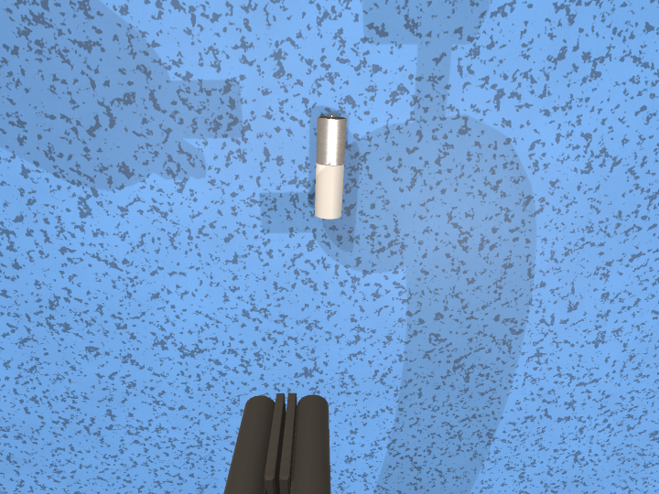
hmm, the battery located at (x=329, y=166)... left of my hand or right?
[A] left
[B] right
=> B
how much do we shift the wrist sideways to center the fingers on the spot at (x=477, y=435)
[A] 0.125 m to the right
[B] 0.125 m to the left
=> A
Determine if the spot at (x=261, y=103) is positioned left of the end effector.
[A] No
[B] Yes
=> B
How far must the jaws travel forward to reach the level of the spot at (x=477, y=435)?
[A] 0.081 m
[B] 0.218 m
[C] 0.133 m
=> C
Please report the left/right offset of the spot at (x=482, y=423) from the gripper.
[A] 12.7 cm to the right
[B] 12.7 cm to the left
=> A
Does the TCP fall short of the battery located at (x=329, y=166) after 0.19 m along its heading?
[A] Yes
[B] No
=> B
